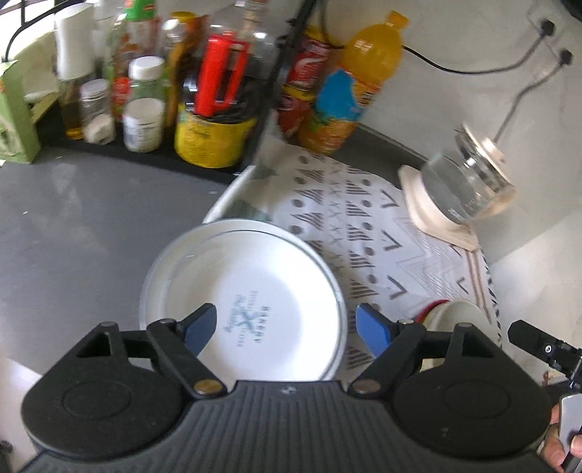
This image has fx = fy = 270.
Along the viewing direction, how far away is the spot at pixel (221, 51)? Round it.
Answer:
Roughly 8 inches
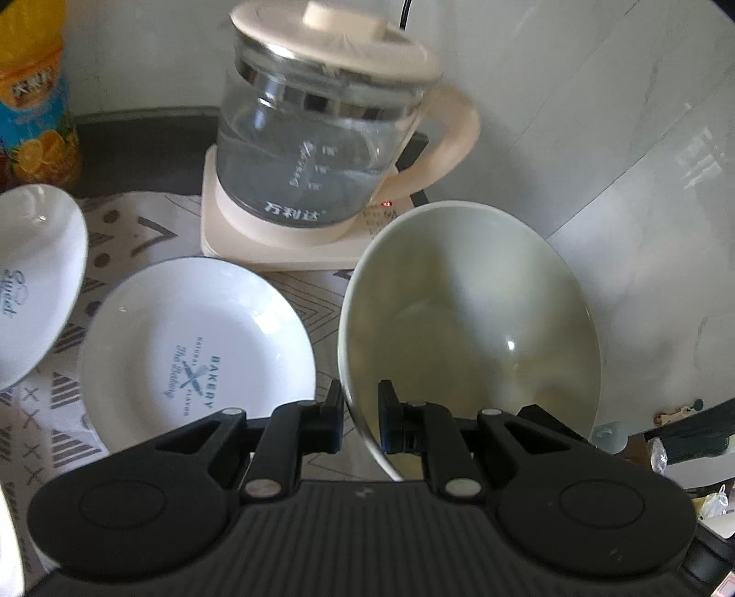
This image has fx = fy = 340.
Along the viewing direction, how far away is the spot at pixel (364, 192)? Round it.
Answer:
Roughly 10 inches
